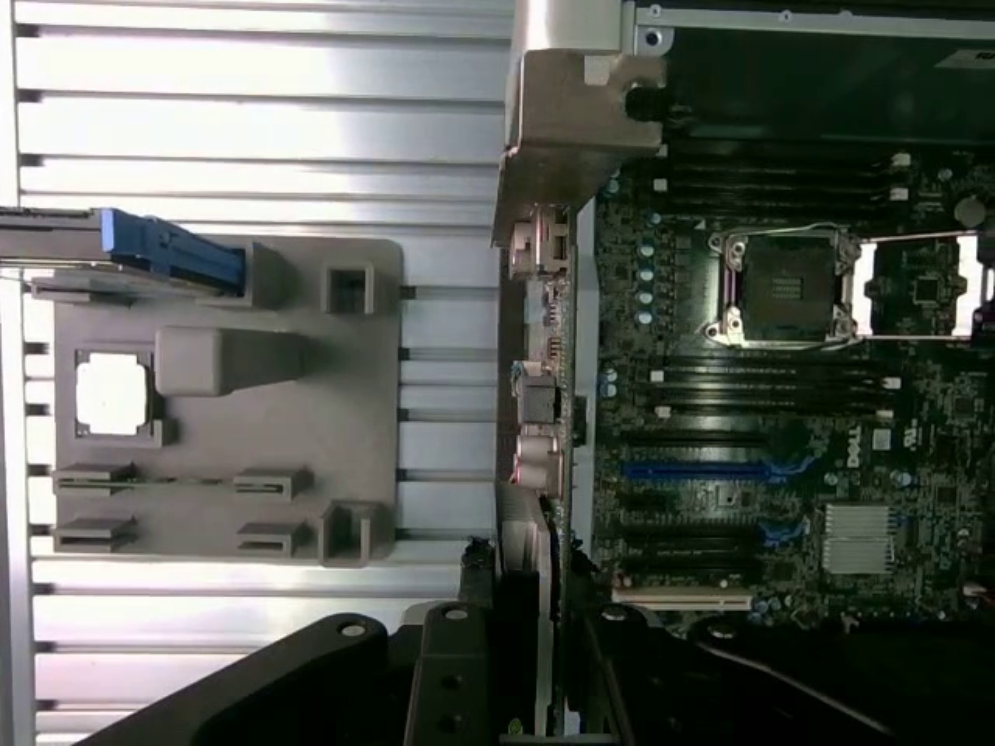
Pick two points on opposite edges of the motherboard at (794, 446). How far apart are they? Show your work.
True size ≈ 30.4 cm
Edges: (793, 622), (797, 145)
Size in the image = sqrt((797 - 793)^2 + (622 - 145)^2) = 477 px
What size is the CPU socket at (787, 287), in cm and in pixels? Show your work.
True size ≈ 8.3 cm
Edges: (719, 287), (852, 287)
Size in the image = 852 - 719 = 133 px
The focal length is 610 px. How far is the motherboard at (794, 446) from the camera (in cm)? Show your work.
Distance from the camera = focal length * true size / size in the image = 610 * 30.4 / 477 = 38.9 cm
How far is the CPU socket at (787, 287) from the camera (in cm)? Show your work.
Distance from the camera = focal length * true size / size in the image = 610 * 8.3 / 133 = 38.1 cm
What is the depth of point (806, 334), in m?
0.382
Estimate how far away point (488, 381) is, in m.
0.401
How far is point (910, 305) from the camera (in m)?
0.385
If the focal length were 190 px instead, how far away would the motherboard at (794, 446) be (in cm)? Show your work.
Distance from the camera = focal length * true size / size in the image = 190 * 30.4 / 477 = 12.1 cm
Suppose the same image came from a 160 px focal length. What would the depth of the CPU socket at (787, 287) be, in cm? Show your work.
Distance from the camera = focal length * true size / size in the image = 160 * 8.3 / 133 = 10.0 cm
